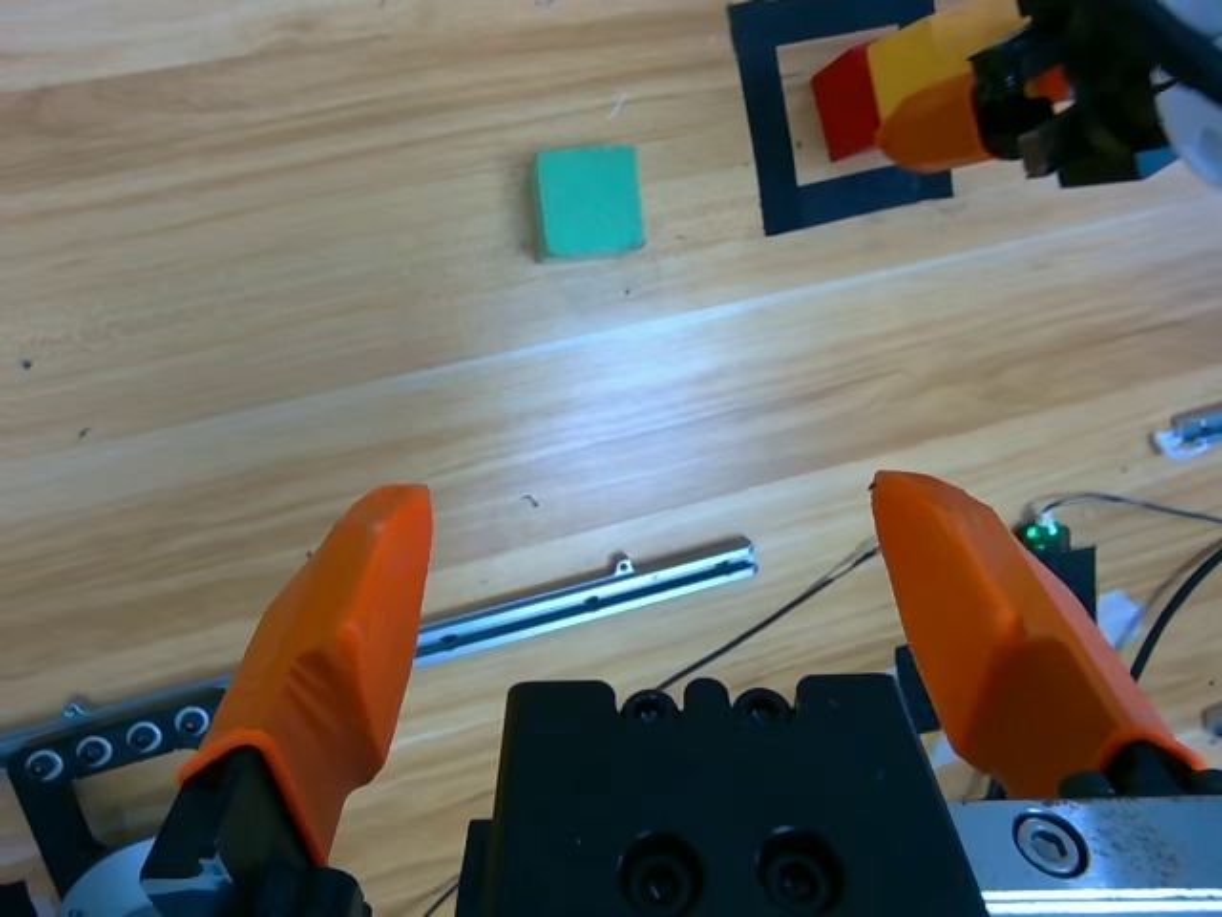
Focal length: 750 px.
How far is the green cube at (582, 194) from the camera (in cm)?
28.5
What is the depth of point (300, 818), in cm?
8.5
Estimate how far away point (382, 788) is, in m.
0.37
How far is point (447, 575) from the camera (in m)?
0.35
